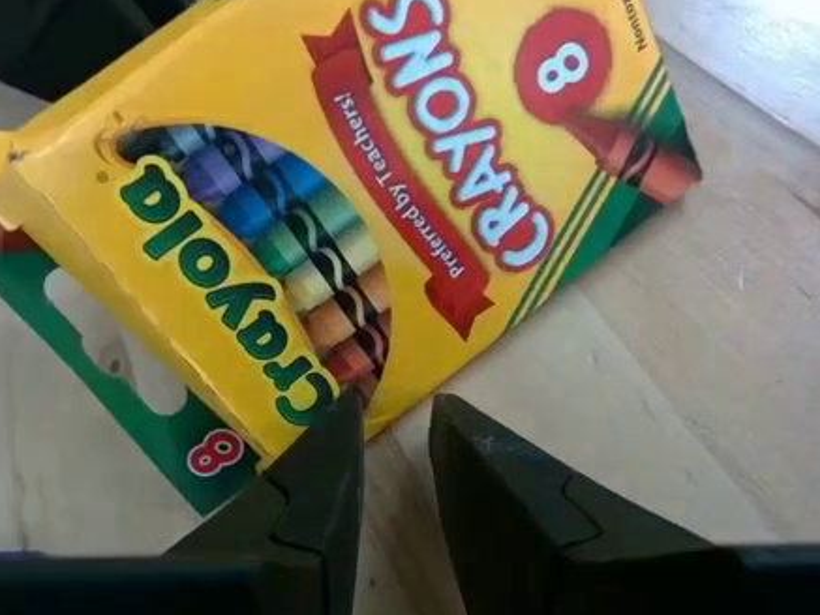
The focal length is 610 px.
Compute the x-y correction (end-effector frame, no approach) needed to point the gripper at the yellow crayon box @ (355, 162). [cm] left by 1.0 centimeters, up by 4.6 centimeters
